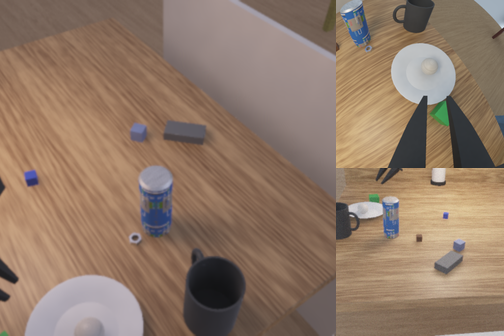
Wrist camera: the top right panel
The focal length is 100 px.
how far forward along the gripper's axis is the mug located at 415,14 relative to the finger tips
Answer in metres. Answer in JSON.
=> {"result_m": 0.185}
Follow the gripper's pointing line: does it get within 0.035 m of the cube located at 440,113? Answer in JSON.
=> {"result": false}
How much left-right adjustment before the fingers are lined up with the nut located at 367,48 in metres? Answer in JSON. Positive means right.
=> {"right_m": -0.184}
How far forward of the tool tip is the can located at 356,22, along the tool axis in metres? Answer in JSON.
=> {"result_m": 0.092}
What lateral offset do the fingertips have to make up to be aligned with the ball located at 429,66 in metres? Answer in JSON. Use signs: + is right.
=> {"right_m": -0.010}
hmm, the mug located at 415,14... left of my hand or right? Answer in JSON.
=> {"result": "left"}
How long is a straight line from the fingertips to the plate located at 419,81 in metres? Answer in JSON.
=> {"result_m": 0.123}
